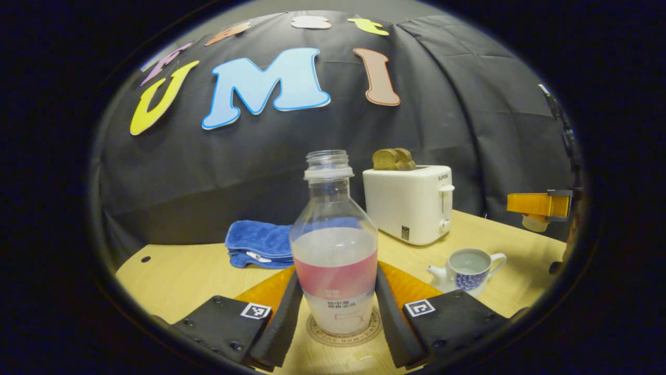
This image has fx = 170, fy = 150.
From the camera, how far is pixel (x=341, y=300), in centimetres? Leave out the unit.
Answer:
9.8
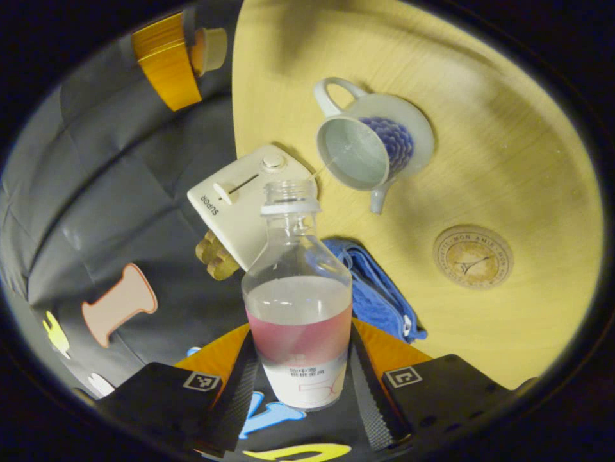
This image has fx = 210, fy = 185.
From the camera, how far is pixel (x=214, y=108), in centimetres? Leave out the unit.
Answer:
45.9
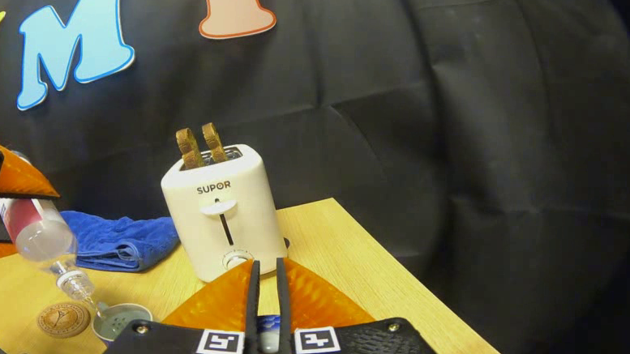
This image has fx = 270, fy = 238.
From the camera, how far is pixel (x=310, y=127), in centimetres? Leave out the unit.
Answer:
49.7
